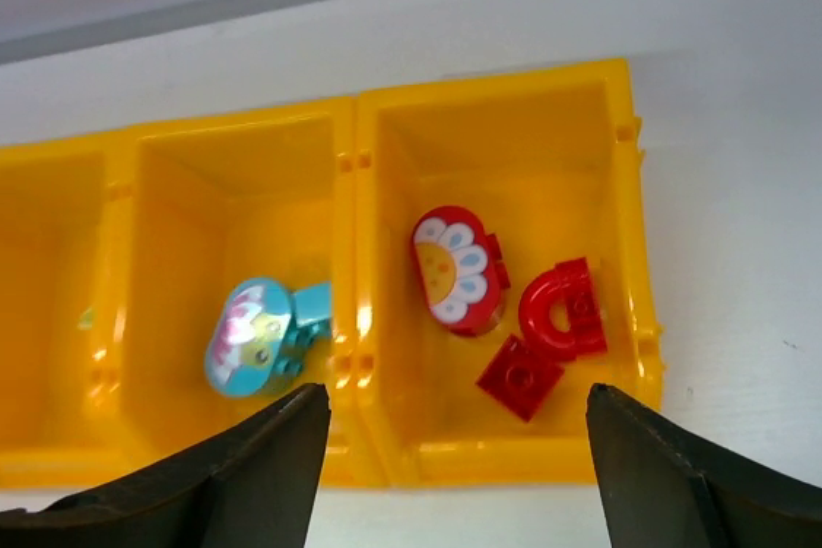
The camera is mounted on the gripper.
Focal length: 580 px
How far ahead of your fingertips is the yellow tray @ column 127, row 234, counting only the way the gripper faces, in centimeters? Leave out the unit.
12.3

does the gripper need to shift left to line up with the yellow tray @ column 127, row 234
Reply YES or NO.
YES.

